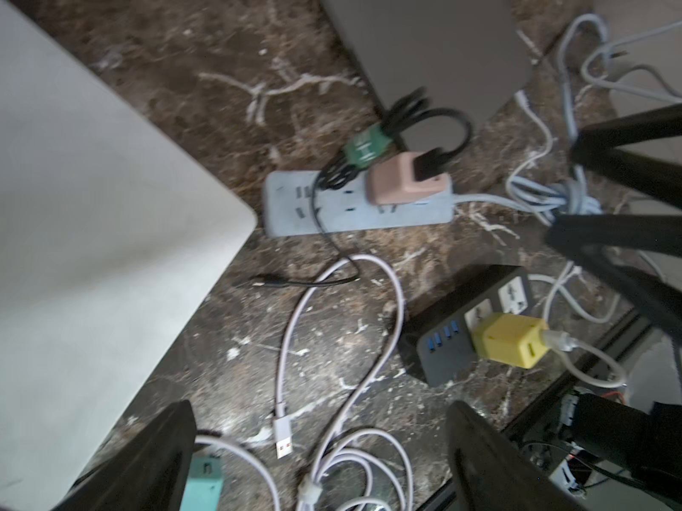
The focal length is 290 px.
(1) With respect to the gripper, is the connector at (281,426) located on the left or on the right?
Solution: Left
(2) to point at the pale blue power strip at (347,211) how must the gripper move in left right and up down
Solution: Right 2.4 cm, then up 1.4 cm
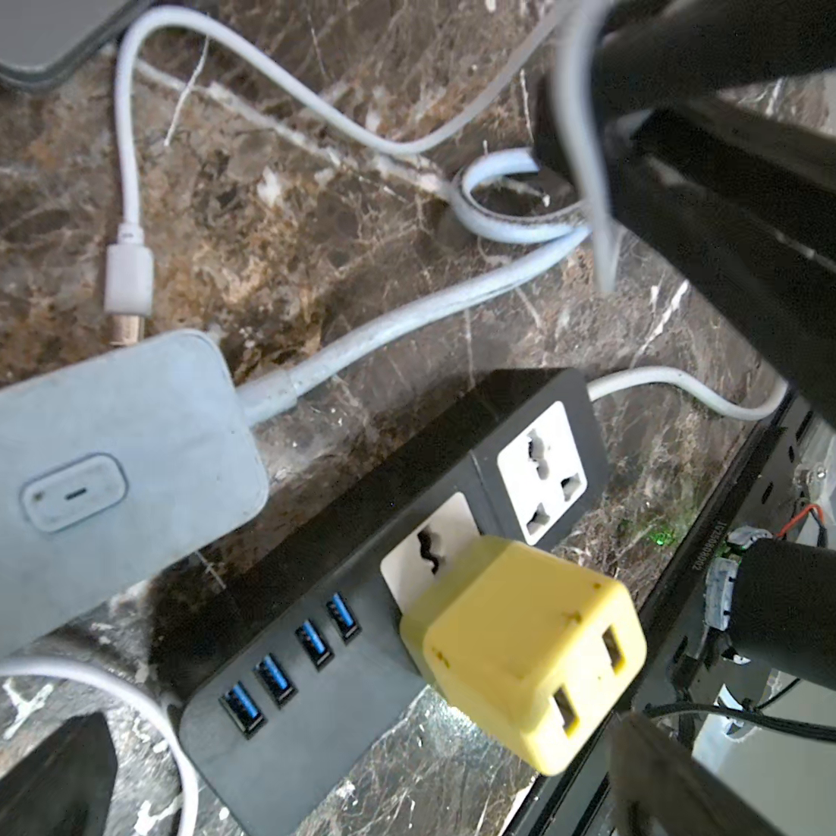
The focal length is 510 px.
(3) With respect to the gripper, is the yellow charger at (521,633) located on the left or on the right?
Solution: Right
